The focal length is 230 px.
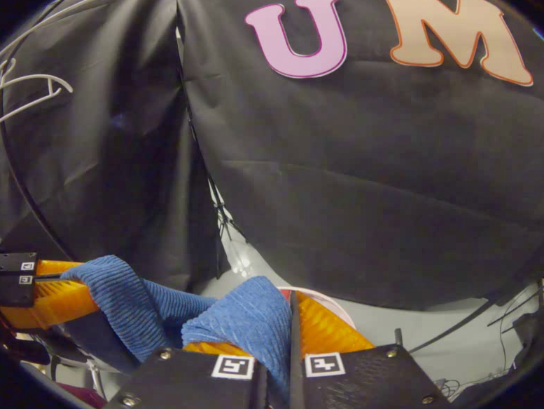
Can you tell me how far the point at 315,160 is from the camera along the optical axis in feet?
1.873

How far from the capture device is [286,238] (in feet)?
2.524

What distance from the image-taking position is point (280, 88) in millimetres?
526

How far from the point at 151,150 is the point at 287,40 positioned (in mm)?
560

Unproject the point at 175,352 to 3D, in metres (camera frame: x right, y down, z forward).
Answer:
(-0.041, 0.070, 0.067)

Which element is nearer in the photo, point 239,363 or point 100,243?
point 239,363

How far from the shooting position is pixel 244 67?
0.546 meters

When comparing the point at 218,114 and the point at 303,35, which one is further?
the point at 218,114

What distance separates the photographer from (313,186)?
610mm

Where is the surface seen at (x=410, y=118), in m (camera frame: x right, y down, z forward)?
(0.298, -0.211, 0.381)

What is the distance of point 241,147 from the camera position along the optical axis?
68.7 centimetres

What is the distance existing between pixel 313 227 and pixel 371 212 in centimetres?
19.7

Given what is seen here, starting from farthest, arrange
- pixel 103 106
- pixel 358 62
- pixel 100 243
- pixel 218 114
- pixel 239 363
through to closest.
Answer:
pixel 218 114 > pixel 100 243 > pixel 103 106 > pixel 358 62 > pixel 239 363

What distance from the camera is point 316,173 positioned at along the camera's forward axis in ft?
1.922

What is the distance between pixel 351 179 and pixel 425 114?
0.263 m

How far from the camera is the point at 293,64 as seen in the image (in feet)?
1.536

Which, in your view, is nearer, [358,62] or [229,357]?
[229,357]

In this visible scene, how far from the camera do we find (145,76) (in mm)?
530

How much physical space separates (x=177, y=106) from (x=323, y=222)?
26.84 inches

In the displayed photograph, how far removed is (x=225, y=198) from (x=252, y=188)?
15.7 centimetres

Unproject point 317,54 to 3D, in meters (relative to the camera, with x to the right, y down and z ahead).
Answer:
(0.106, -0.409, 0.414)

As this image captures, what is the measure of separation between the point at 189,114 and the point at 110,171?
1.239 feet

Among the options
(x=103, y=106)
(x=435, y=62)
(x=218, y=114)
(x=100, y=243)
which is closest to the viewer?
(x=435, y=62)
